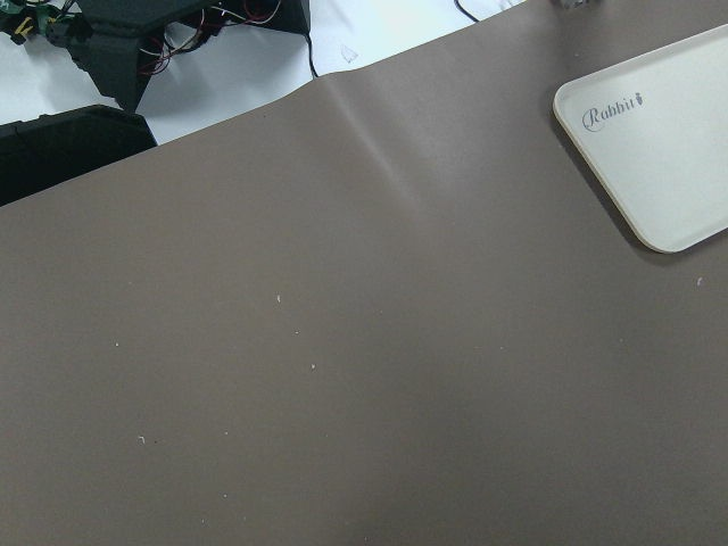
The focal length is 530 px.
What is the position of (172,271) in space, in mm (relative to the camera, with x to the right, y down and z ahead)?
(-180, -4, 495)

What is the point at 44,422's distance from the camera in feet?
1.452

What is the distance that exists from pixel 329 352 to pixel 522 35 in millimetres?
439

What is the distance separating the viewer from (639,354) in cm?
50.5

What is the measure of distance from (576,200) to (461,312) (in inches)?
7.09

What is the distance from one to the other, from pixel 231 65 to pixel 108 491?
533 mm

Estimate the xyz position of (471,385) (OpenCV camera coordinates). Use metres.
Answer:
(0.097, 0.099, 0.482)

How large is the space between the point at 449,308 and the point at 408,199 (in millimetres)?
121

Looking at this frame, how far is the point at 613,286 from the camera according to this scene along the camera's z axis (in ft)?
1.729

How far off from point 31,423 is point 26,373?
0.043 metres

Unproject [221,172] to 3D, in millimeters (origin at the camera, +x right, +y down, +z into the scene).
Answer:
(-144, -105, 533)

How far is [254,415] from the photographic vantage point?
0.458 meters

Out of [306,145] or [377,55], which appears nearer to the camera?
[306,145]

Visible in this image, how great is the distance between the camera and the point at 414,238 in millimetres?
527

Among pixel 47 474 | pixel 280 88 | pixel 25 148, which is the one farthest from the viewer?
pixel 280 88

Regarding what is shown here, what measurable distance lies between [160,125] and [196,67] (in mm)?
98

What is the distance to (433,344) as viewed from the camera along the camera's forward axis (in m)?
0.492

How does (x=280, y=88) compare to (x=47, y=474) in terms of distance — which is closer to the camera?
(x=47, y=474)

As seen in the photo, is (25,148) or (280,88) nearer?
(25,148)

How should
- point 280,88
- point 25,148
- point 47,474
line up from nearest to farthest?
point 47,474, point 25,148, point 280,88

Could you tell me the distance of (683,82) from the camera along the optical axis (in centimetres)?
62.0

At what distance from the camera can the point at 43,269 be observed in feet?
1.594

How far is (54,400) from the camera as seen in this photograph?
449 millimetres
